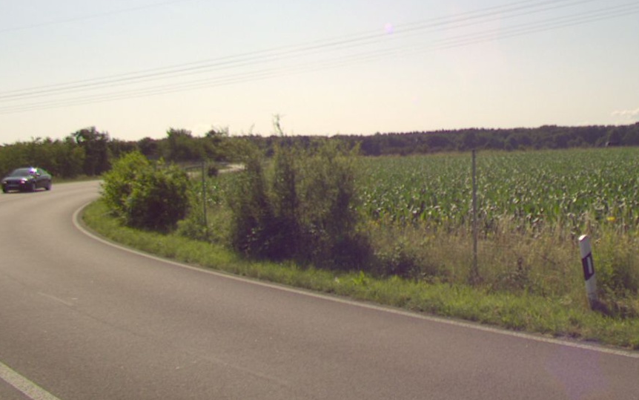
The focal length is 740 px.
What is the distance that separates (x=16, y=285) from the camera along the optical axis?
11.9m

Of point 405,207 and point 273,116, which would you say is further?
point 405,207

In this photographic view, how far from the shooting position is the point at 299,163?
14068 mm

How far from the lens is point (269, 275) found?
12.1 meters

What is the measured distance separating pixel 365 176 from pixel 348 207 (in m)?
0.87

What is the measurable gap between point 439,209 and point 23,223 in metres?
16.2

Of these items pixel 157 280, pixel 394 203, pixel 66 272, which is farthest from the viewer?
pixel 394 203

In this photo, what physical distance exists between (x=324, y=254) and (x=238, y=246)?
3.36 m

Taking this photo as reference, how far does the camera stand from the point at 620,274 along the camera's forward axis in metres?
8.32

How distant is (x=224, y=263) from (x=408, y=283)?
4335 millimetres

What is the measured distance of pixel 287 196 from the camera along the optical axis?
47.3 ft

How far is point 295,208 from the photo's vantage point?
14.2 metres

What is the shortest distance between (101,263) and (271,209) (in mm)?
3391

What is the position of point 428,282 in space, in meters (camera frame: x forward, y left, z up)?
(10.86, -1.64, -1.18)

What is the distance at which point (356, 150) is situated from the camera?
13.6 meters

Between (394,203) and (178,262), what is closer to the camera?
(178,262)

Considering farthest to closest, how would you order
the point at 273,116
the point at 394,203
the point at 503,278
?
the point at 394,203 > the point at 273,116 > the point at 503,278

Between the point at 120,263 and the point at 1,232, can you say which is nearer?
the point at 120,263

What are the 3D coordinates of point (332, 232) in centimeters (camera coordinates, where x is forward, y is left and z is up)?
(1324, -27, -56)

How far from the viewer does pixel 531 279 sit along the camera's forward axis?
9632 mm

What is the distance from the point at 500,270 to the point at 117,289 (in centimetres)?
550

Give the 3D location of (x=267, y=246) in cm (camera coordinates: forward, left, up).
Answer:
(1457, 94, -85)

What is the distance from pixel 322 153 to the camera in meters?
14.3
